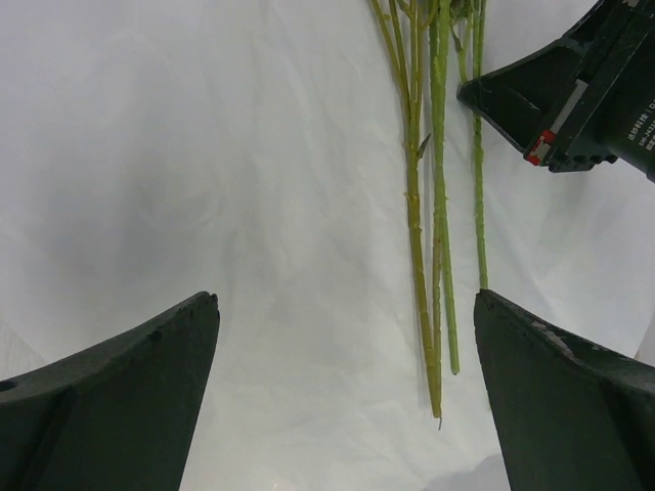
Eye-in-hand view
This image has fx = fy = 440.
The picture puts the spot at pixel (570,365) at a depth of 0.08 meters.
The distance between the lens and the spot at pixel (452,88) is 0.30 meters.
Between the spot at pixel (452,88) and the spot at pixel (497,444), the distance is 0.26 meters.
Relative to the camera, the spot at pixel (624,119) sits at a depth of 0.21 meters.
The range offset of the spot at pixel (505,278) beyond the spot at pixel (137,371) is 0.23 meters.
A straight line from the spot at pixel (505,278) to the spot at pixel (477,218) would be 0.05 meters long.
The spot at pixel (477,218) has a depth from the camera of 0.31 meters.
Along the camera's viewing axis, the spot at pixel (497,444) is 0.32 meters out.
